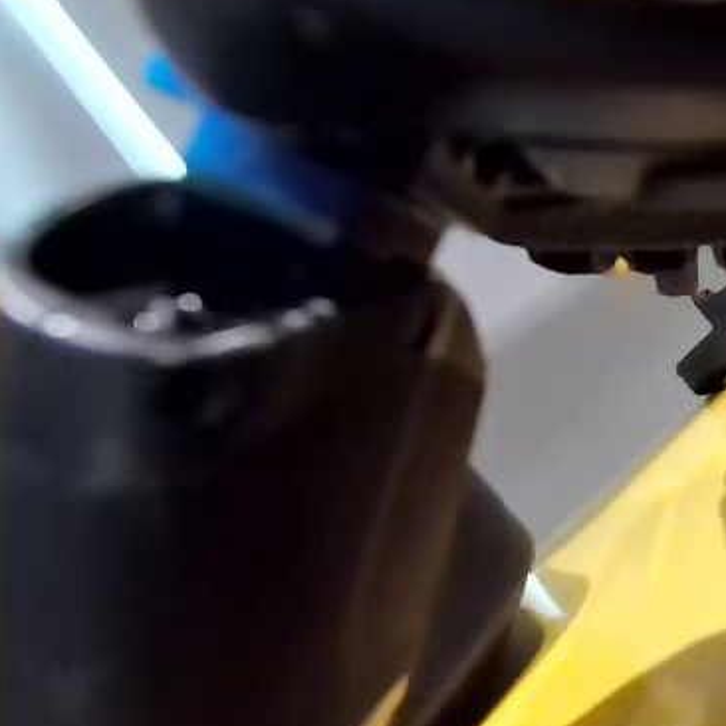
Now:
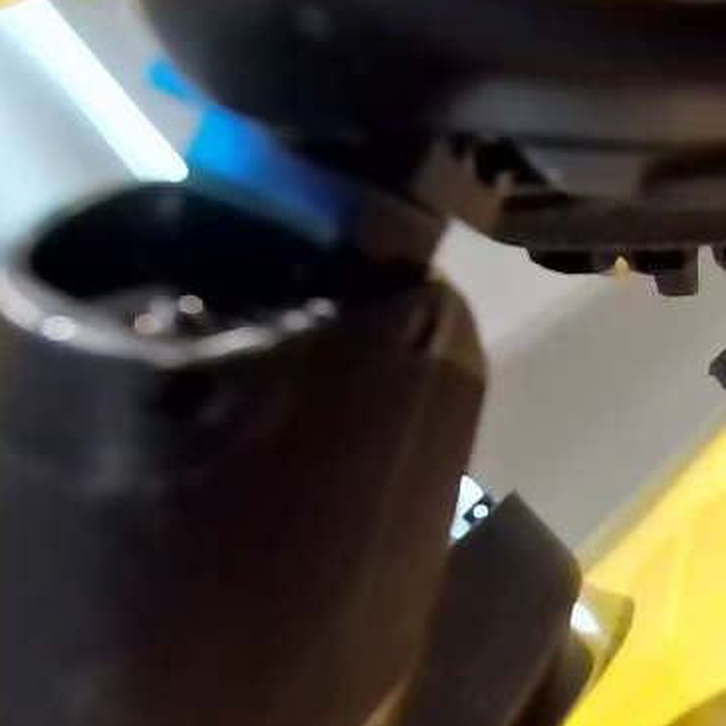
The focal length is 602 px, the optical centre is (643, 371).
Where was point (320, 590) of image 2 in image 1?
on the gripper
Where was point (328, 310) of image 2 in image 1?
on the gripper
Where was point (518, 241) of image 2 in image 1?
on the gripper
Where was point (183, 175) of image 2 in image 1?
on the gripper
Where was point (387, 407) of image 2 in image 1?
on the gripper
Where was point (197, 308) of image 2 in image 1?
on the gripper
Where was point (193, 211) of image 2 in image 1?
on the gripper
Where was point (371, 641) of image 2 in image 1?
on the gripper
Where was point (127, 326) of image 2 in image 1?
on the gripper
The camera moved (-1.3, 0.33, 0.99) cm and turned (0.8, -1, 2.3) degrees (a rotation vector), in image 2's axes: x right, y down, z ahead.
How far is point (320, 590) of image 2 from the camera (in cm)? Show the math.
Same point in image 1: it moves with the camera, so can't triangulate
Estimated depth ≈ 6.0 cm
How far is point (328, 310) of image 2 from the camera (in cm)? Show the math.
Same point in image 1: it moves with the camera, so can't triangulate
Estimated depth ≈ 5.2 cm
